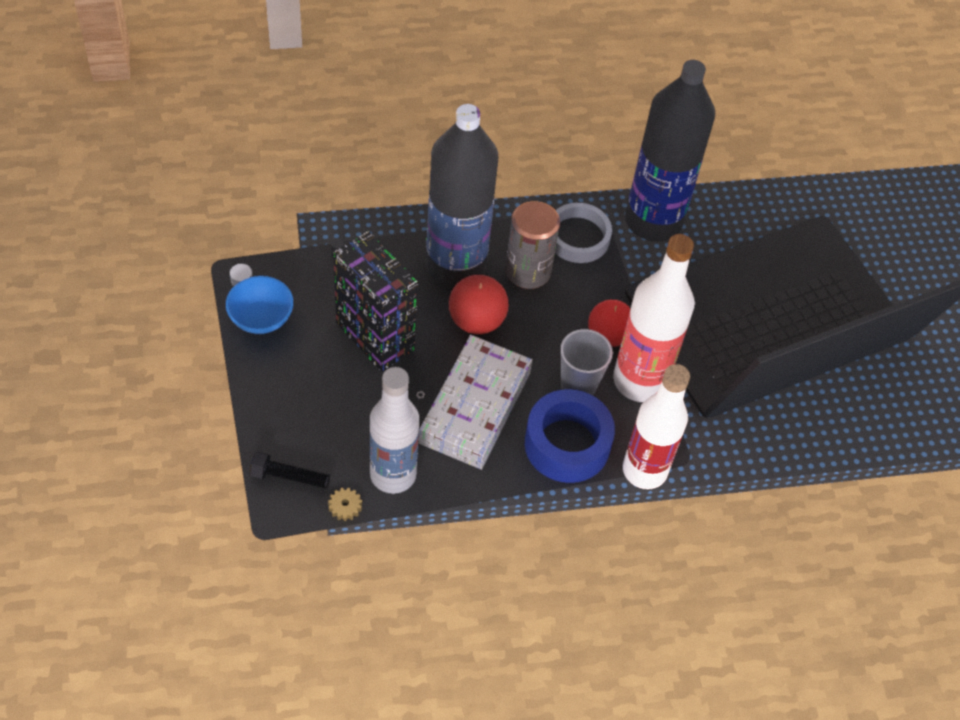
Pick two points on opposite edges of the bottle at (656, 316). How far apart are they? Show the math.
Actual size ~ 7.3 cm
Opposite edges: (631, 308), (686, 326)
Size in the image = sqrt((686 - 631)**2 + (326 - 308)**2) = 58 px
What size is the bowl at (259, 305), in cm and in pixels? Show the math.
Actual size ~ 9.0 cm
Opposite edges: (226, 305), (292, 305)
Size in the image = 292 - 226 = 66 px
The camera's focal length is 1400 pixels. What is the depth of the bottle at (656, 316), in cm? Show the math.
Depth = focal length * actual size / size in the image = 1400 * 7.3 / 58 = 176.2 cm
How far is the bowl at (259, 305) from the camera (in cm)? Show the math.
Depth = focal length * actual size / size in the image = 1400 * 9.0 / 66 = 190.9 cm
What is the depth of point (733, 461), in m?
1.86
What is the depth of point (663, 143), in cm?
188.7
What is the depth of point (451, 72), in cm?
319.9
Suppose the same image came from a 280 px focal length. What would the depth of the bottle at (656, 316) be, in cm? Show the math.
Depth = focal length * actual size / size in the image = 280 * 7.3 / 58 = 35.2 cm
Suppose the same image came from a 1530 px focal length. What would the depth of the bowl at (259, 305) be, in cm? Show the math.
Depth = focal length * actual size / size in the image = 1530 * 9.0 / 66 = 208.6 cm
